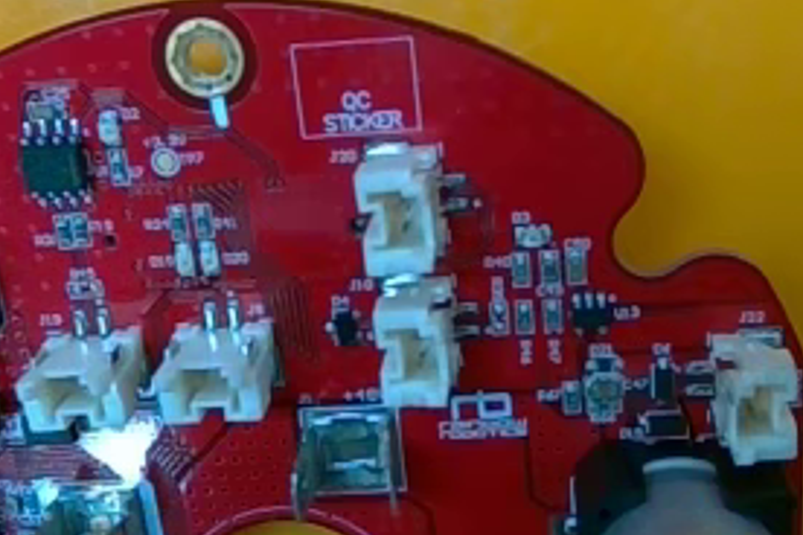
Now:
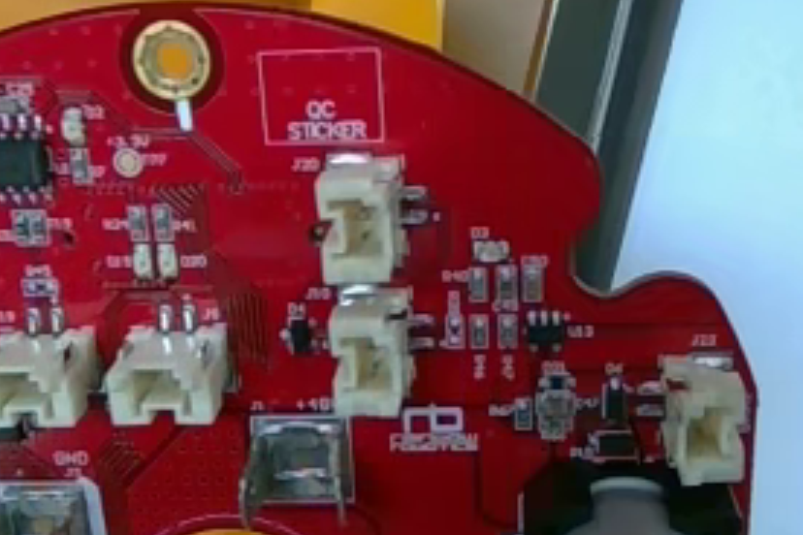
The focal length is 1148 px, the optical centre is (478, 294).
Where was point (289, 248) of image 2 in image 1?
moved
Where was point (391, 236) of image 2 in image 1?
moved
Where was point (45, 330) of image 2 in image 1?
moved
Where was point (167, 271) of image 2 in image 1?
moved
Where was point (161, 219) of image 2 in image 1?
moved
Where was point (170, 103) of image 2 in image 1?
moved
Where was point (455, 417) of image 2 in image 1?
moved
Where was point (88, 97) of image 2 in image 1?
moved
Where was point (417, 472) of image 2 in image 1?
moved
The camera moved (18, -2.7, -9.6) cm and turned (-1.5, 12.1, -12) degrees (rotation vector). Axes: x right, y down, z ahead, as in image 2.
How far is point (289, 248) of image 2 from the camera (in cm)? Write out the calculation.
Match in image 1: it moved, so can't triangulate
Estimated depth ≈ 9.7 cm
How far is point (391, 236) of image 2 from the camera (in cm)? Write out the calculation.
Match in image 1: it moved, so can't triangulate
Estimated depth ≈ 9.4 cm
